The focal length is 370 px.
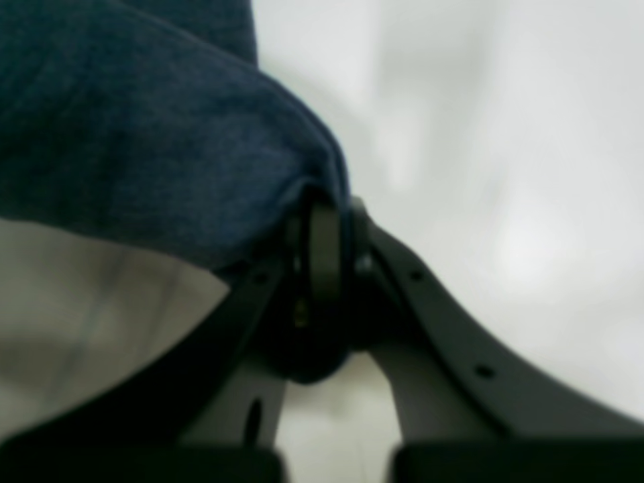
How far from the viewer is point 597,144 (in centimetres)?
14.1

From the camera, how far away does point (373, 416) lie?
0.145m

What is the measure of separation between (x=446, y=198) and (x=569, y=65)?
70mm

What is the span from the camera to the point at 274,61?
143mm

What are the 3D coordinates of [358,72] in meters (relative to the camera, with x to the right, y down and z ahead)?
(0.014, -0.065, 0.141)

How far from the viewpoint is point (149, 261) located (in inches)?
5.68

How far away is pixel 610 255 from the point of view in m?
0.144

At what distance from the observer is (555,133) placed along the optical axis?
0.141 m

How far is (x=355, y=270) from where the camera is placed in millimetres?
92

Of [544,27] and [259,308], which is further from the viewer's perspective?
[544,27]

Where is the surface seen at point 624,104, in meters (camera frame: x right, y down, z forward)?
(0.119, -0.054, 0.138)

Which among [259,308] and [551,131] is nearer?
[259,308]

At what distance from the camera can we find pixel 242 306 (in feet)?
0.250

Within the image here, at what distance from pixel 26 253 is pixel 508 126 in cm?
19.4

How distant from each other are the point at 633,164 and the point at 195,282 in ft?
0.590

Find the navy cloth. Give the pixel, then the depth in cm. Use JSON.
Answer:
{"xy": [111, 133], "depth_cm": 12.0}

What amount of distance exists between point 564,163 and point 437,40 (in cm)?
7.0
